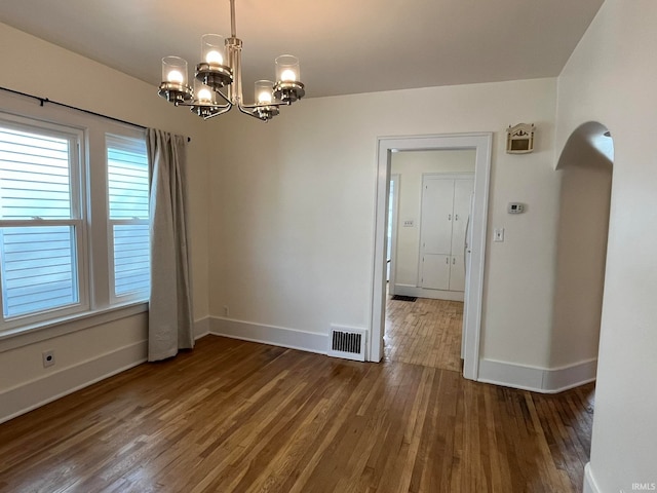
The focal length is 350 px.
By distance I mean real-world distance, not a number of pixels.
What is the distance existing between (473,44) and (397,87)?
91 cm

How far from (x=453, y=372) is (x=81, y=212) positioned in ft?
11.4

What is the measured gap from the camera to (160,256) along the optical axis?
3322 mm

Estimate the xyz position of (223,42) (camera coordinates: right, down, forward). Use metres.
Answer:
(-0.48, -0.92, 1.61)

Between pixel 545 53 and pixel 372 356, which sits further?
pixel 372 356

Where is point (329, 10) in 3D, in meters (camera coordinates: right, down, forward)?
(0.00, -1.35, 2.03)

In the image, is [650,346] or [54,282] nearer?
[650,346]

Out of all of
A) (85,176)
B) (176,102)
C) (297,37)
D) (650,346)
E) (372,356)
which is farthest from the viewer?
(372,356)

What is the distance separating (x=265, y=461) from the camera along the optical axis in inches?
80.8

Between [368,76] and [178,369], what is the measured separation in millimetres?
3074

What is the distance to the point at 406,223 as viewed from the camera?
252 inches

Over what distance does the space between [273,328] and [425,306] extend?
9.31 feet

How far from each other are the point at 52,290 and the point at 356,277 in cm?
251

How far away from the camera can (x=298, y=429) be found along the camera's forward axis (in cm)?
237

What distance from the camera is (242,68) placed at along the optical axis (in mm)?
2846

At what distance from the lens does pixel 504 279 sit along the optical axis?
10.1ft

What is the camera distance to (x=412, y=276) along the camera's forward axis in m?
6.41

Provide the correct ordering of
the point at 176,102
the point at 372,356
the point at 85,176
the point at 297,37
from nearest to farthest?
the point at 176,102
the point at 297,37
the point at 85,176
the point at 372,356

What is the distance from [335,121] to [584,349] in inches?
120

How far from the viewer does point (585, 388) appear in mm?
3021

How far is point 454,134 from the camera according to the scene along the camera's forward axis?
3.12 meters

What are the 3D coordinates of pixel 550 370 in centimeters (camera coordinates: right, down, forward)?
(186, 103, 296)

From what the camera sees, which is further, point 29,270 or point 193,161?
point 193,161
